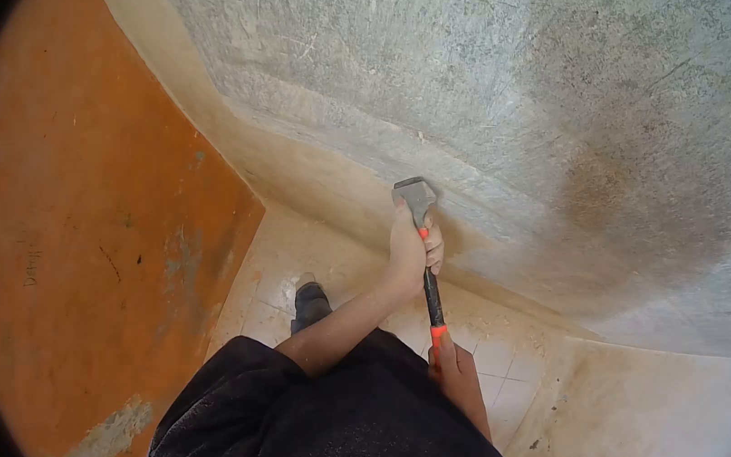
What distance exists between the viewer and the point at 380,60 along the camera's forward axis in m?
0.185

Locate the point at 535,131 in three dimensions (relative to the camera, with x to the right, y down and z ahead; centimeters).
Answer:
(12.9, -7.4, 17.5)

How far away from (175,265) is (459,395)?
0.832 m

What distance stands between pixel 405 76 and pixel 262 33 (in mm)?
138

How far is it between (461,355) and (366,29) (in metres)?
0.401

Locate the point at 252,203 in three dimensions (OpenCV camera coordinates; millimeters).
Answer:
(-509, -113, 1182)

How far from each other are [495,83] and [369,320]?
307 mm

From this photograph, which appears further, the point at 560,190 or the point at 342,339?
the point at 342,339

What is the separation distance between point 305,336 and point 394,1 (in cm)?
37.1

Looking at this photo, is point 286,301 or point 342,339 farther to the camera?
point 286,301

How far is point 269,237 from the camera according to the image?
1372mm

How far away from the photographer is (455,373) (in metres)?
0.329

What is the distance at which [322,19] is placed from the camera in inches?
6.31

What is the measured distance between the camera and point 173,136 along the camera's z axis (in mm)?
483

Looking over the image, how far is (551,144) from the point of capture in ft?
0.584

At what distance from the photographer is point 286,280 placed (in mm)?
1363

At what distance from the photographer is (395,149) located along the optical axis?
1.046 ft

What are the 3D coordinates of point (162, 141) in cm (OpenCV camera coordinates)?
(-42.9, -17.9, 44.8)

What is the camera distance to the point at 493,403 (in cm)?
146.6

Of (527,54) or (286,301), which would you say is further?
(286,301)

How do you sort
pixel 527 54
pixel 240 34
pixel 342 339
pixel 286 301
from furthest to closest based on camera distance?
1. pixel 286 301
2. pixel 342 339
3. pixel 240 34
4. pixel 527 54

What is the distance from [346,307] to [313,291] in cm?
102.4

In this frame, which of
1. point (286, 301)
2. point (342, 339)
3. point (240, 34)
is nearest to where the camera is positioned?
point (240, 34)
